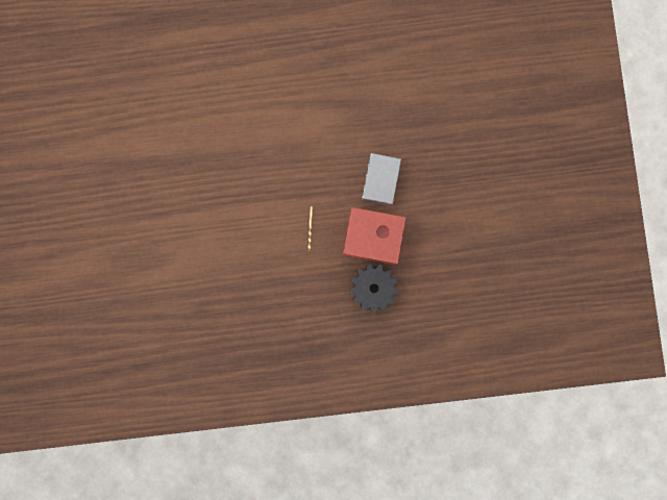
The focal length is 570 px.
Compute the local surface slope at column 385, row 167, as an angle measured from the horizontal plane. 0°
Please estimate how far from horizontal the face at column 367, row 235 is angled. 0°
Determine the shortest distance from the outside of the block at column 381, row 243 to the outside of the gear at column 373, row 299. 0.4 centimetres
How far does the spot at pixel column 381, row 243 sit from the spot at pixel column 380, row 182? 7.5 centimetres
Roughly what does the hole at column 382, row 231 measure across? 1.5 centimetres
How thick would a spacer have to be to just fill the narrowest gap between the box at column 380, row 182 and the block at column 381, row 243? 1.5 centimetres
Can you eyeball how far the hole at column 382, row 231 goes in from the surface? 0.8 centimetres
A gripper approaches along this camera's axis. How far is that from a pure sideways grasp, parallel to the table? 87°
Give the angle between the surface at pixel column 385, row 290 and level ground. 1°
